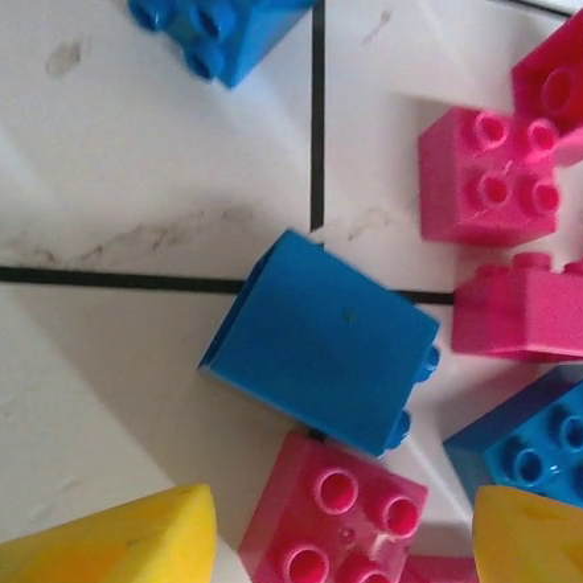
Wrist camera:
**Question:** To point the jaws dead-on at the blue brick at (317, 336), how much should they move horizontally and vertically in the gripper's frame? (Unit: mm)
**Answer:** Move the gripper 5 mm to the left and 24 mm up.

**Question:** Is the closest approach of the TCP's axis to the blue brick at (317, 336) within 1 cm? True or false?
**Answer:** false

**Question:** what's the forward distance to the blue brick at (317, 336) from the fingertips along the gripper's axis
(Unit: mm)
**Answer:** 21 mm ahead.

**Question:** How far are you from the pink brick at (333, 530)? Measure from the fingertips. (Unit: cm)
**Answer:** 2 cm, roughly.

